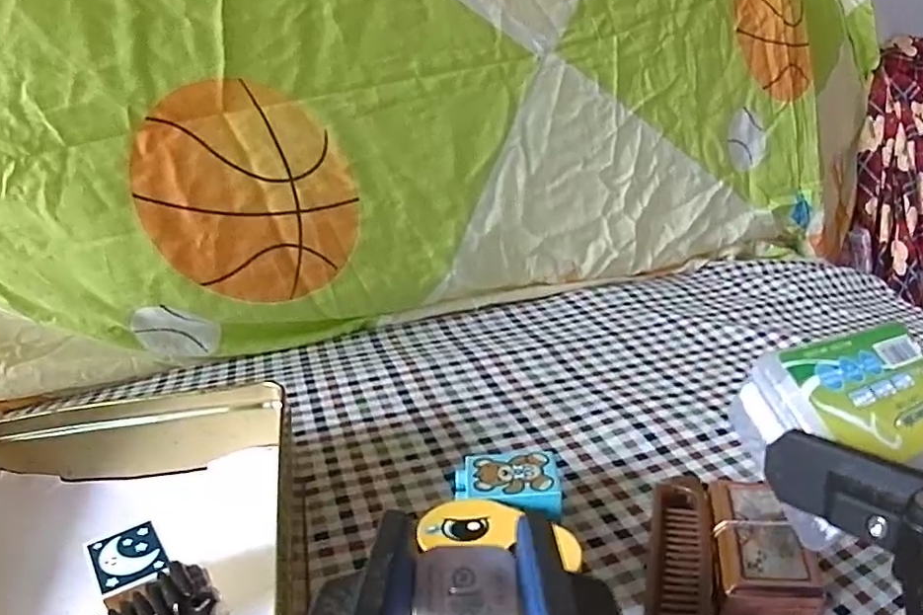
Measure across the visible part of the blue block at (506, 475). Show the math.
Real size ≈ 4.4 cm
Endpoints: (461, 465), (562, 488)
Apparent size = √((562 − 461)² + (488 − 465)²) = 104 px
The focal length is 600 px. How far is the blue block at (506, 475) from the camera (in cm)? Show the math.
Distance from the camera = focal length × real size / apparent size = 600 × 4.4 / 104 = 25.4 cm
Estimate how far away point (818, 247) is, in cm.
61.2
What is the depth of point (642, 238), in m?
0.523
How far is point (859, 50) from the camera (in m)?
0.603
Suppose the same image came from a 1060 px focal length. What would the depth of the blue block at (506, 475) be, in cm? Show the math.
Distance from the camera = focal length × real size / apparent size = 1060 × 4.4 / 104 = 44.8 cm
